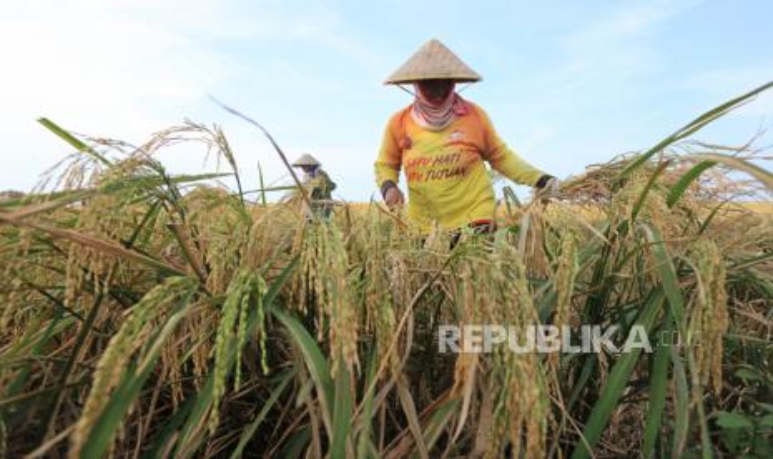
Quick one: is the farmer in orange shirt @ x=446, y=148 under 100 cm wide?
Yes.
